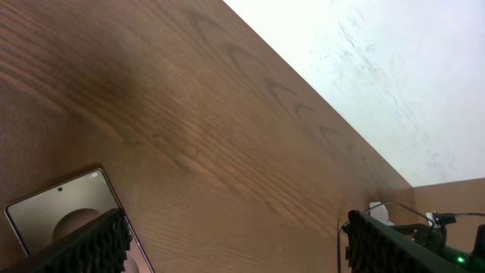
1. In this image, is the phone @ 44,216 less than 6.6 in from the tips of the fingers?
No.
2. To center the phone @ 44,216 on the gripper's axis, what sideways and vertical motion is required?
Left 6.9 in, down 3.3 in.
